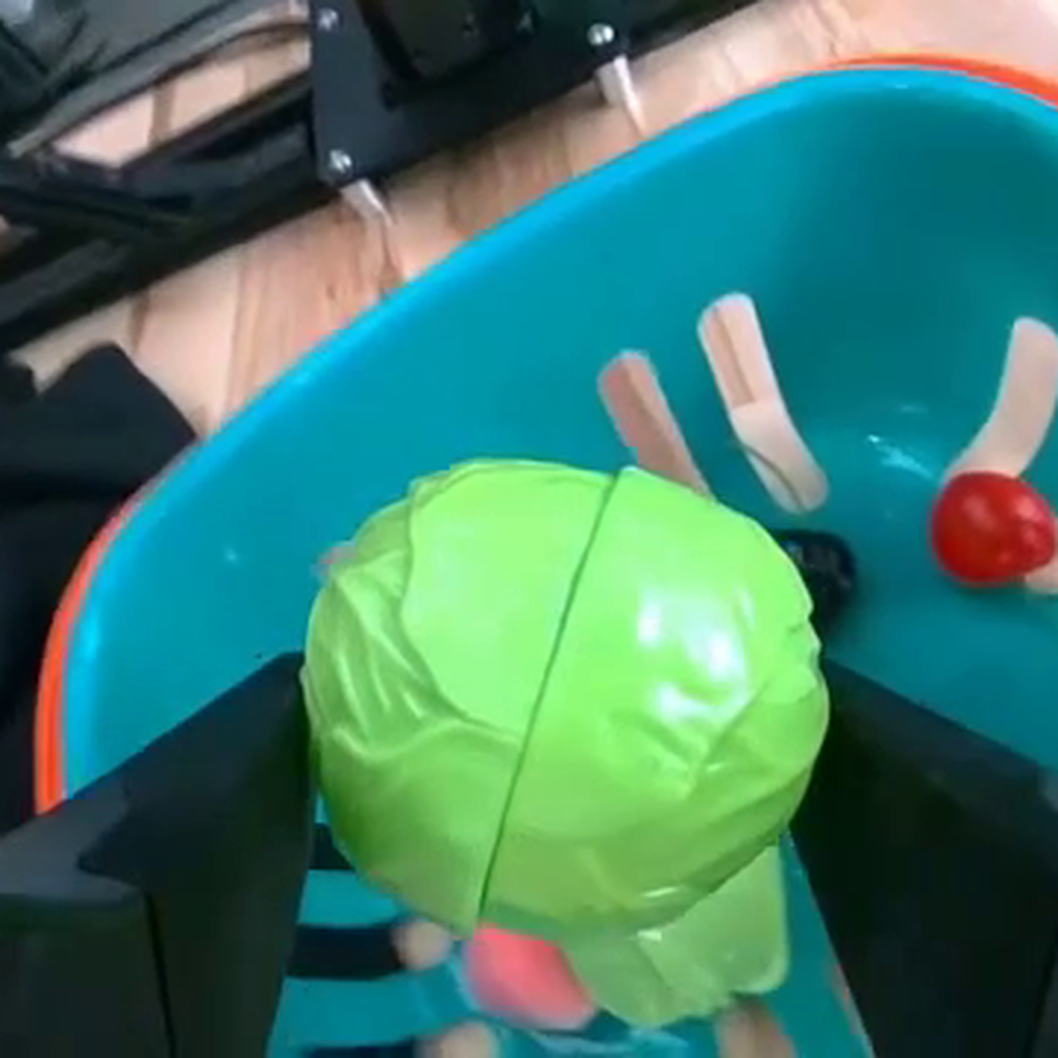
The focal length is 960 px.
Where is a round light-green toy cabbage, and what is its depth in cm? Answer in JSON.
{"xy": [571, 733], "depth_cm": 8.0}
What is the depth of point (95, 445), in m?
0.32
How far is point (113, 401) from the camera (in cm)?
33.9
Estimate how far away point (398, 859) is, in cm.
8.9
